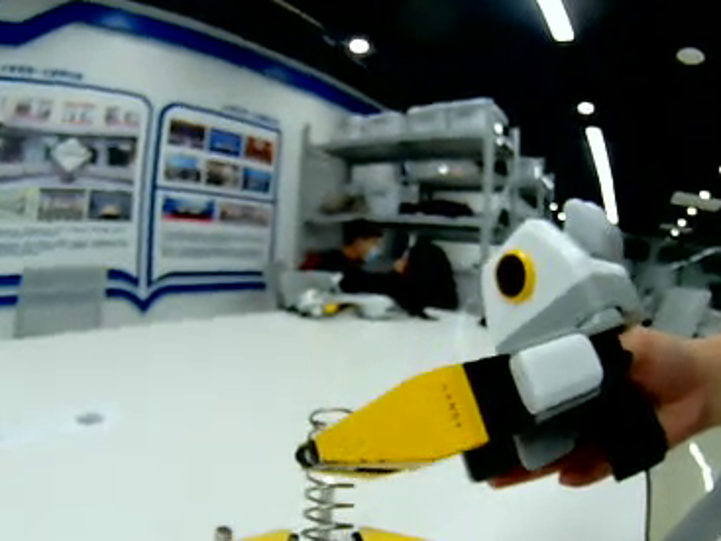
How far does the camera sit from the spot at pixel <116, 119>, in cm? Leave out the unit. 193.7
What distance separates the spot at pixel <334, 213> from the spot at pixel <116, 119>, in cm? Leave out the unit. 169.7
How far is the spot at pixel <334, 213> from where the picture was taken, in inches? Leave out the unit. 122.6
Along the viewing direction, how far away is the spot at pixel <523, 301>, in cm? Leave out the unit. 19.7
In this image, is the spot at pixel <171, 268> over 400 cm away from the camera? no
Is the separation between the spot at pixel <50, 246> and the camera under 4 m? yes
